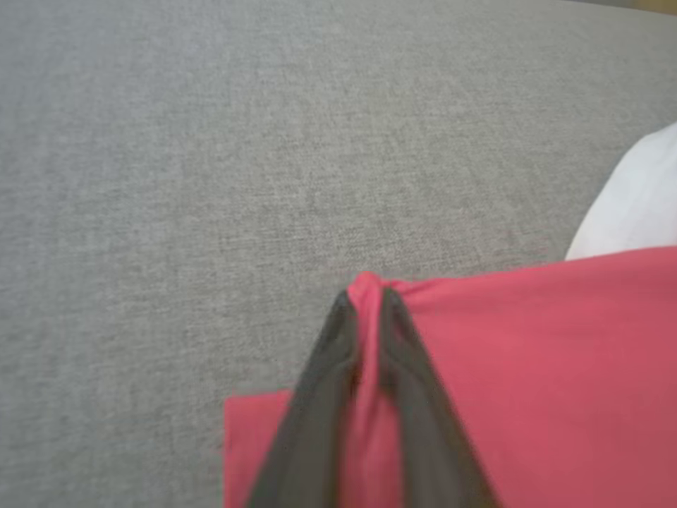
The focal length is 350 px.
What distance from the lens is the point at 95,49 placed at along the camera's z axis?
14.1 centimetres

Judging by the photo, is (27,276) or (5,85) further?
(5,85)

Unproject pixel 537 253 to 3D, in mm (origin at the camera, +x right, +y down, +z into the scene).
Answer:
(68, 0, 113)

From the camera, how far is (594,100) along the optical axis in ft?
0.504

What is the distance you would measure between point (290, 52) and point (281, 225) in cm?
8.5

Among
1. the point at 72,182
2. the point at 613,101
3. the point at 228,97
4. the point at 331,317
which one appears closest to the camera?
the point at 331,317

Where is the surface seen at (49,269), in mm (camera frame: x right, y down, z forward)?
(-80, 4, 99)

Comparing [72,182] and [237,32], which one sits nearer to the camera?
[72,182]

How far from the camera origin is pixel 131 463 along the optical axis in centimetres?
8.1

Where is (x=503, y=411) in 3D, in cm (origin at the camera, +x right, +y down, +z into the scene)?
(4.3, 4.1, 8.3)

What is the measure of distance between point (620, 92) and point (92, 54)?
236 millimetres

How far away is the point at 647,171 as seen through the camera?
117 mm

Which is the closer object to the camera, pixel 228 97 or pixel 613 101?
pixel 228 97

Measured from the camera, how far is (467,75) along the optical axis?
5.99 inches

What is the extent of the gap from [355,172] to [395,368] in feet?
0.233

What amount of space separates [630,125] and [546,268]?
10.7 centimetres

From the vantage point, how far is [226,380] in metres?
0.090

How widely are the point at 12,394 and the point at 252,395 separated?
5.8cm

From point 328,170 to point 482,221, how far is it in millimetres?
56

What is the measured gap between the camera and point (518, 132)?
13.7cm

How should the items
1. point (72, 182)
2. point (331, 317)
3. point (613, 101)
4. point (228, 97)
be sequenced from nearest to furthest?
point (331, 317), point (72, 182), point (228, 97), point (613, 101)

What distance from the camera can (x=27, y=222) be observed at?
0.105 metres

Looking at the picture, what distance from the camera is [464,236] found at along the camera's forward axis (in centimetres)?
11.3
